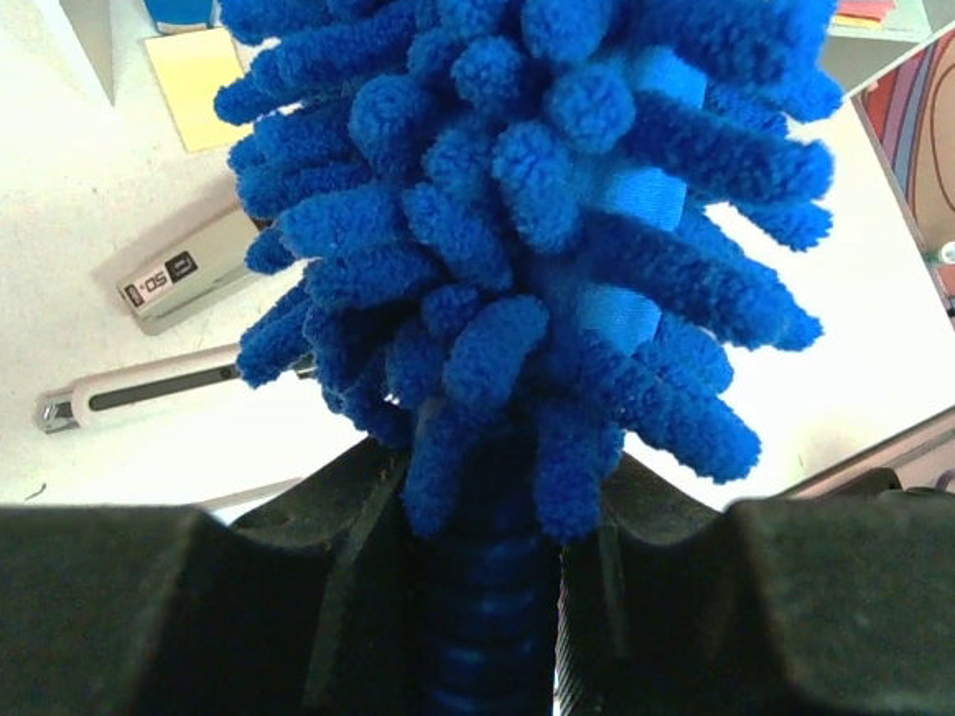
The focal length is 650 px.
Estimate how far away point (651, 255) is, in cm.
7.6
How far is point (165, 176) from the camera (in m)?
0.404
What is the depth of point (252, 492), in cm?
38.0
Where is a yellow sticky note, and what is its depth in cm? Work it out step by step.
Position in the image: (195, 65)
Opposite edges: (186, 33), (223, 144)
Size in the image = √((223 − 186)² + (144 − 33)²) = 117 px
Actual size ≈ 7.6 cm
Distance = focal length × actual size / size in the image = 650 × 7.6 / 117 = 42.2 cm
